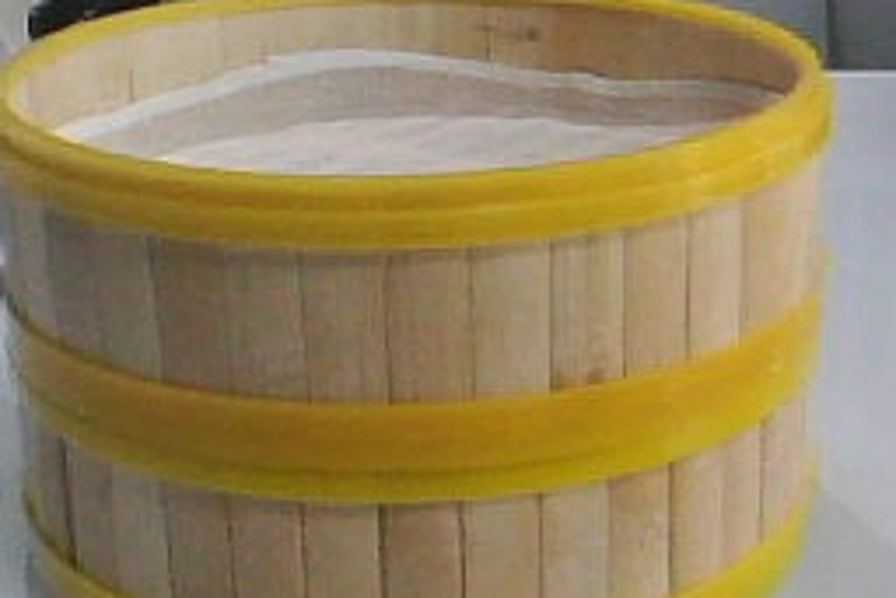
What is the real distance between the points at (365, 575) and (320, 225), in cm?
8.2
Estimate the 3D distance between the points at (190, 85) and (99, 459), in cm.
16.7
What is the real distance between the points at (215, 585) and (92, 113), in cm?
16.9
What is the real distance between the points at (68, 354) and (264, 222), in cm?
7.1
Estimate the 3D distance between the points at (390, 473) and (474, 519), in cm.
2.2
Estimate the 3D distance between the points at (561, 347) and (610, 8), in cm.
19.6
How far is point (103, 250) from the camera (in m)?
0.378
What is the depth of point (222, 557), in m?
0.394
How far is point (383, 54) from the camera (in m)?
0.556
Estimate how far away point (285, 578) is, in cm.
39.1
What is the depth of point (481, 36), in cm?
55.5
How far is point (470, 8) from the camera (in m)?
0.553
